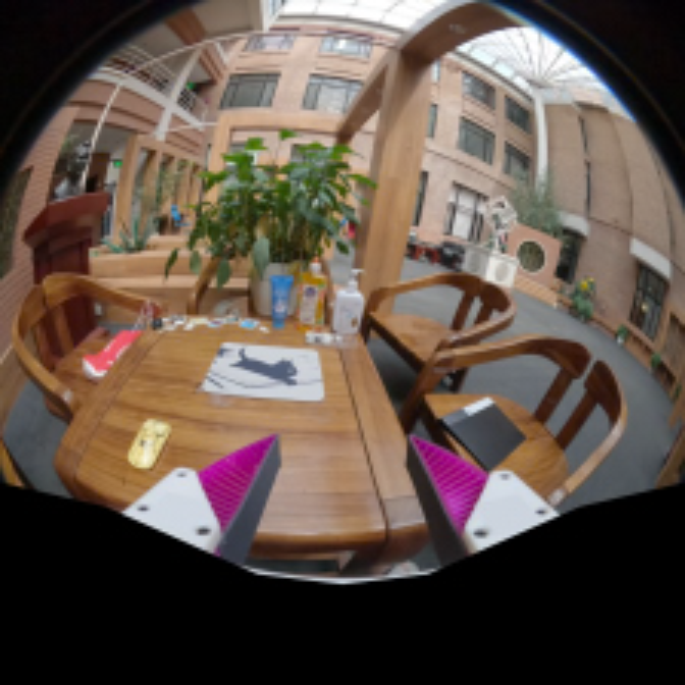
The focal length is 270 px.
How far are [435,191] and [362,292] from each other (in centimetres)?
621.7

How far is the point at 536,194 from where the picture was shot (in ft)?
18.625

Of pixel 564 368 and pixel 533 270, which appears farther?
pixel 533 270

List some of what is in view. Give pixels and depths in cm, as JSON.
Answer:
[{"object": "yellow bottle", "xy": [313, 301], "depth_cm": 76.1}, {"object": "potted plant", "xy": [276, 200], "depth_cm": 110.7}, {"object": "long wooden table", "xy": [307, 429], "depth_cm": 45.7}, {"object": "pale rectangular mat", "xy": [264, 377], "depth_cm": 56.7}]

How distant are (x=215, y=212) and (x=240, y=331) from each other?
33.68 inches

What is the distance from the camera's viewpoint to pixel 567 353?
763 millimetres

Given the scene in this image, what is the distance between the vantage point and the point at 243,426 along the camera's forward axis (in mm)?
431

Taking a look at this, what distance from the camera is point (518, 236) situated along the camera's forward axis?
6.387 m

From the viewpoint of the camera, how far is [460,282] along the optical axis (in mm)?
1519

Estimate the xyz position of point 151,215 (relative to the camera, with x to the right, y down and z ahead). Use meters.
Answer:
(-4.432, -2.919, 4.421)

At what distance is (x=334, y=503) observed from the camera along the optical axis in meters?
0.331

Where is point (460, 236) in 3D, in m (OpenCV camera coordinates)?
(3.519, -3.144, 7.050)

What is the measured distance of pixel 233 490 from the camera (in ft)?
0.305

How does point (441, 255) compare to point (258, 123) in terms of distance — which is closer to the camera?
point (258, 123)

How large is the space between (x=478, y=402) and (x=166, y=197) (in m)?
7.103

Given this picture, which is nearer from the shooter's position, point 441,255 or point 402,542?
point 402,542

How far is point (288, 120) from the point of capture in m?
3.372

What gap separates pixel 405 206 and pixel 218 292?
1.400 meters
